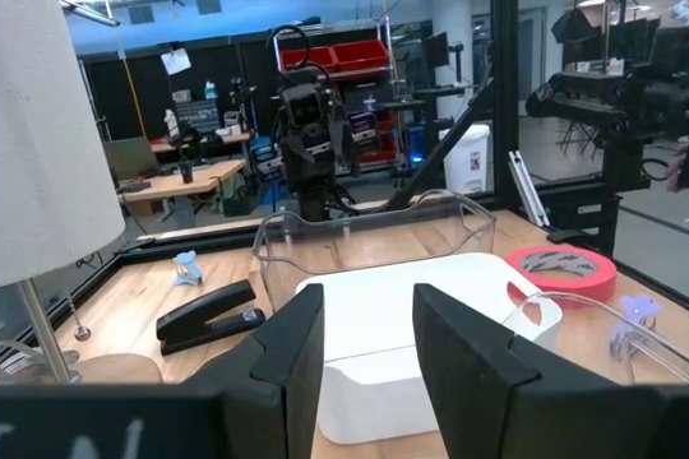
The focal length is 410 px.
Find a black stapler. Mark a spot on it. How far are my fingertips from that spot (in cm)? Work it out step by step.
Where the fingertips would meet: pixel (372, 306), depth ≈ 11.0 cm
Black stapler: pixel (186, 330), depth ≈ 47.3 cm
Forward = object depth - fingertip depth = 47.3 - 11.0 = 36.3 cm
Right of the fingertips ≈ -17.9 cm
Down from the fingertips ≈ 9.2 cm
Total distance = sqrt(forward^2 + right^2 + down^2) = sqrt(36.3^2 + (-17.9)^2 + 9.2^2) = 41.5 cm
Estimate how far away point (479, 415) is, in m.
0.070
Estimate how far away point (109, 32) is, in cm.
457.0
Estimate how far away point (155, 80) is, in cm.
471.2
